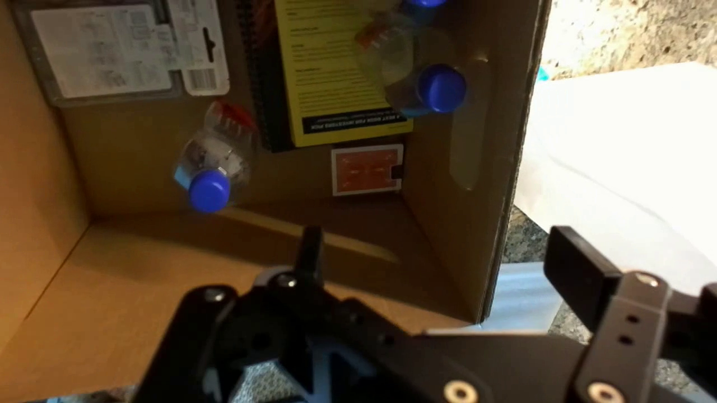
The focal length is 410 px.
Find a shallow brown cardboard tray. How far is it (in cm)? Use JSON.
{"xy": [108, 251], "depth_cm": 43.9}
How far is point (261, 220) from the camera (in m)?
0.491
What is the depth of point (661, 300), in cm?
10.7
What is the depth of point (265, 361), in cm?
11.6
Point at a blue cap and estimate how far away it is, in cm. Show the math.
Pixel: (210, 185)
Endpoints: (209, 170), (209, 212)
Size in pixels = 212 - 170 = 42 px
Real size ≈ 3.3 cm
Depth = focal length * real size / size in pixels = 410 * 3.3 / 42 = 32.2 cm
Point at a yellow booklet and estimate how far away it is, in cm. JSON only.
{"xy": [339, 109], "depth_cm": 45.7}
